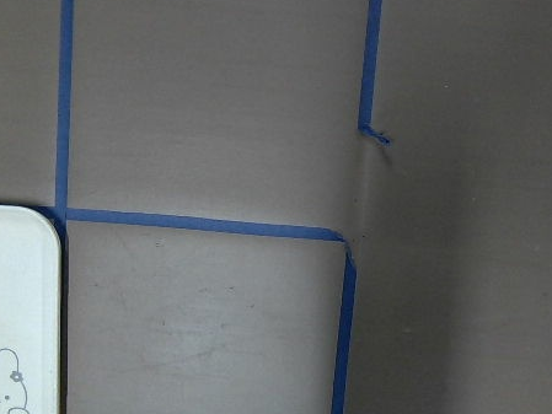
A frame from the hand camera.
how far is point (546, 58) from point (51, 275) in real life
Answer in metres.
Roughly 0.434m.
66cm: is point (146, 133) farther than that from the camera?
No.
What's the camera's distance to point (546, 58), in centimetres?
Roughly 43.6cm.
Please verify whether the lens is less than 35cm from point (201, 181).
No.
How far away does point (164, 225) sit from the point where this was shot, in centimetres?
Roughly 47.0cm.
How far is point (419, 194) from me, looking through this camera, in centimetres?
Roughly 45.2cm.
